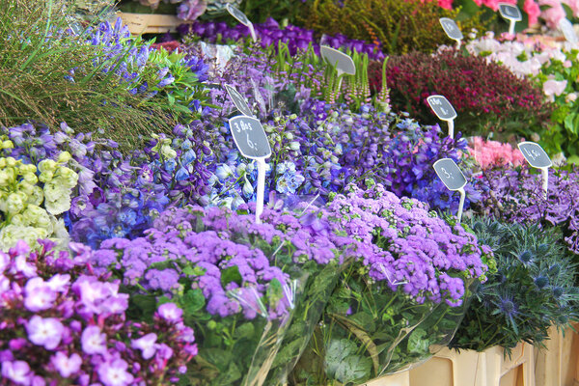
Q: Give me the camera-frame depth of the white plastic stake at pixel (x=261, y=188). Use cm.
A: 154.4 cm
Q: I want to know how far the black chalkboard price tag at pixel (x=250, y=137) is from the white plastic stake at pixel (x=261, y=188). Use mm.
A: 92 mm
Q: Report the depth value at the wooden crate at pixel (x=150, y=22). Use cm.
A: 253.8 cm
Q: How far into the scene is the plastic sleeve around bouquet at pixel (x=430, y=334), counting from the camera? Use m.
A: 1.621 m
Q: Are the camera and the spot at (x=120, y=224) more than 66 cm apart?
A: yes
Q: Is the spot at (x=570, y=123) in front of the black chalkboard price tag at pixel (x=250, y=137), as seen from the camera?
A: no
